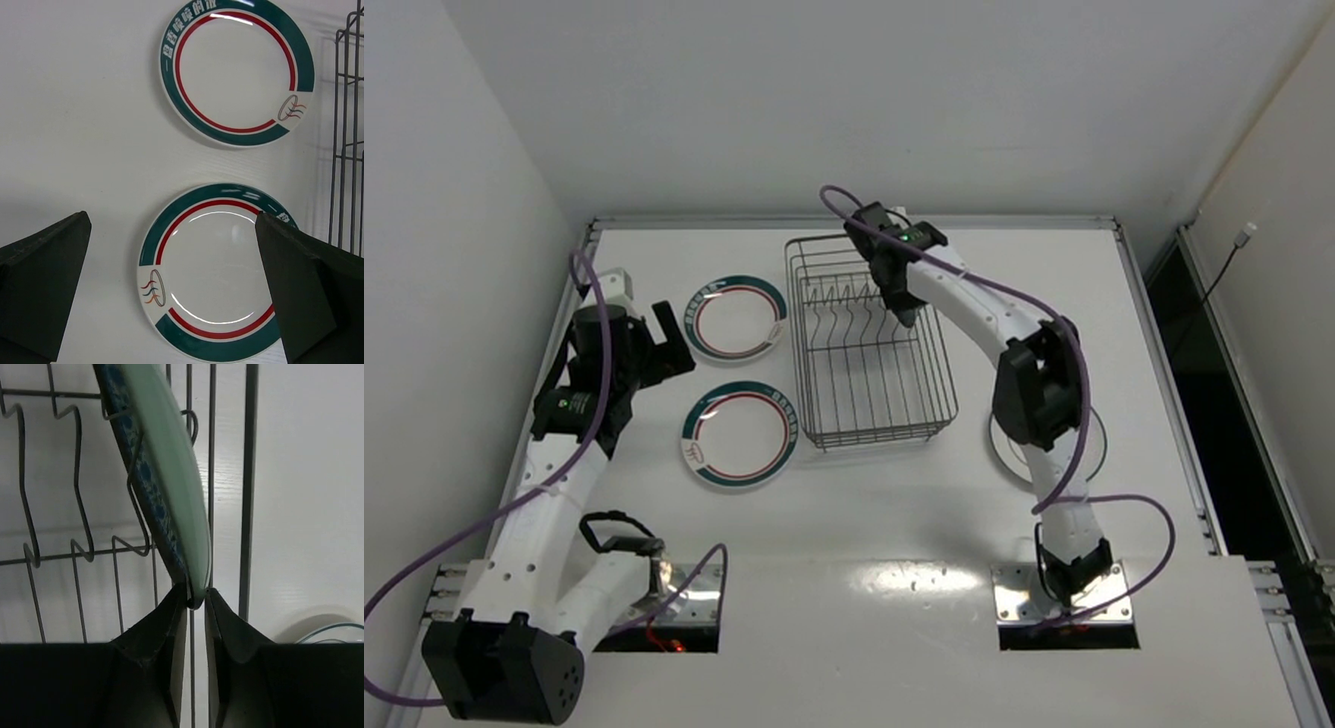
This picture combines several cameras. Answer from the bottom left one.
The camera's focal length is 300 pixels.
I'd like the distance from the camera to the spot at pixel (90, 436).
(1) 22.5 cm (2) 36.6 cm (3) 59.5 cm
1
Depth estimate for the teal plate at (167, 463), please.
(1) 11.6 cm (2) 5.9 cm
1
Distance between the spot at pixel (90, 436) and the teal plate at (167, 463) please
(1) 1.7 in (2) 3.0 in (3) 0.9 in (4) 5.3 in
4
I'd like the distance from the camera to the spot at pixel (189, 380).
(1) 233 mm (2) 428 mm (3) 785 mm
1
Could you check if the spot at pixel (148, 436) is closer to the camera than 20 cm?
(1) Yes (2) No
1
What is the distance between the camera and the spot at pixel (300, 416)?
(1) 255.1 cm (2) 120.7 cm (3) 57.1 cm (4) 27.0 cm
4
